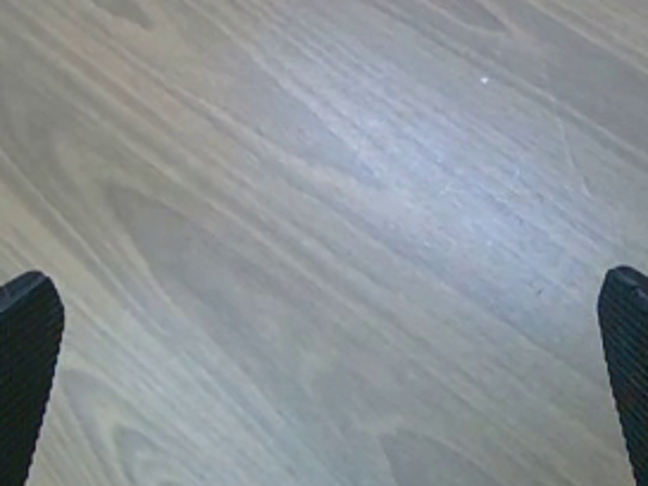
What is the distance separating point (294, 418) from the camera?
337 mm

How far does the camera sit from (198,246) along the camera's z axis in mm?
368

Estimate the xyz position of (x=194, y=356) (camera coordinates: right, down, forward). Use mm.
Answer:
(-49, 42, 358)

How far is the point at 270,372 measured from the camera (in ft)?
1.129

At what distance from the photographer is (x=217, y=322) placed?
35.7 cm

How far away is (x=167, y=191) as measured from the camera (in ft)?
1.244

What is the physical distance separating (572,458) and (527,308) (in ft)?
0.163

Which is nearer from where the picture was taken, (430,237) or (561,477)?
(561,477)

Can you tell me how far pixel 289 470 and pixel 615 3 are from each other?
0.657ft

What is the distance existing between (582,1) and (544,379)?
13.5 cm

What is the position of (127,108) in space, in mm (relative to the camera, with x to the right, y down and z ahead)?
(-83, -57, 397)

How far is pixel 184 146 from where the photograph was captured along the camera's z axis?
0.381m

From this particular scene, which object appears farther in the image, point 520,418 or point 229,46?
point 229,46

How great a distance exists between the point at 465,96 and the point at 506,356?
3.73 inches

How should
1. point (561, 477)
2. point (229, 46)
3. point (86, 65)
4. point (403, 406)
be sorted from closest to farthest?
point (561, 477)
point (403, 406)
point (229, 46)
point (86, 65)

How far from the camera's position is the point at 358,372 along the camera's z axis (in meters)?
0.331

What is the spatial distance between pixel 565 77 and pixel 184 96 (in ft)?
0.513

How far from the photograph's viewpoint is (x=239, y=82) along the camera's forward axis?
1.239ft

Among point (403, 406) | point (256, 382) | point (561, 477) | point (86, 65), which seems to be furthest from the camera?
point (86, 65)

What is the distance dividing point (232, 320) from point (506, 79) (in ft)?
0.442

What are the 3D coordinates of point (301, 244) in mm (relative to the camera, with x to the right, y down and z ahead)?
(-8, 0, 351)

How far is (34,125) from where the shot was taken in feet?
1.362
